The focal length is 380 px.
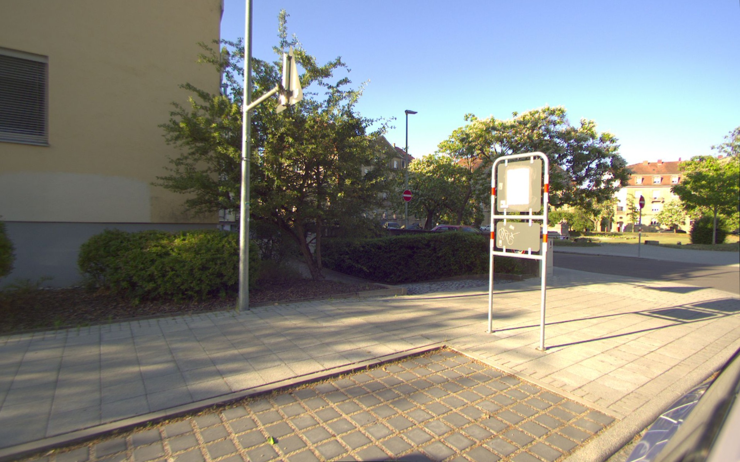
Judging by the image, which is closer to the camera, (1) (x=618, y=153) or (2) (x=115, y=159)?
(2) (x=115, y=159)

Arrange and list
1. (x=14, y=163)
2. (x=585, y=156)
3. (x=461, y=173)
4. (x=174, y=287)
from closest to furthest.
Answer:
1. (x=174, y=287)
2. (x=14, y=163)
3. (x=585, y=156)
4. (x=461, y=173)

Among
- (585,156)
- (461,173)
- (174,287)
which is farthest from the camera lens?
(461,173)

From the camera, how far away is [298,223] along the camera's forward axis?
7614mm

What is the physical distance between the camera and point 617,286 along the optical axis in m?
8.76

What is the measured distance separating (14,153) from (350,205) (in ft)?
19.0

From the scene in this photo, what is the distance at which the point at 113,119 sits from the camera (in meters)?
7.16

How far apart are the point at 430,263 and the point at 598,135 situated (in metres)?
21.6

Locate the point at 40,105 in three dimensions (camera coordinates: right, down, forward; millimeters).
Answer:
(-5631, -2021, 6642)

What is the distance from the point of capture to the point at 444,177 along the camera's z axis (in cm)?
3890

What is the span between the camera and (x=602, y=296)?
300 inches

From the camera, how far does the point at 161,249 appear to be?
18.5ft

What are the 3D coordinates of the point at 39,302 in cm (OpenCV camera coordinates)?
(-456, 103, 536)

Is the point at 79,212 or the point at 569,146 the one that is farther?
the point at 569,146

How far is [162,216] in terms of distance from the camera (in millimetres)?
7643

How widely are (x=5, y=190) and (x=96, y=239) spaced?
1855 millimetres

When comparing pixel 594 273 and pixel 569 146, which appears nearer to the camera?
pixel 594 273

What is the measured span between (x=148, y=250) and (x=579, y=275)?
32.7ft

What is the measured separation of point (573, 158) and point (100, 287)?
3169 centimetres

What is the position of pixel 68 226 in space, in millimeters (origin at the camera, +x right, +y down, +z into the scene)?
(-5304, -2, 6836)

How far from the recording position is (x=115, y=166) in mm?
7209

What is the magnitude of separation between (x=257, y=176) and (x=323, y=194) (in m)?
1.26

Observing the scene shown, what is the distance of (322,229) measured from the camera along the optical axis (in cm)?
871
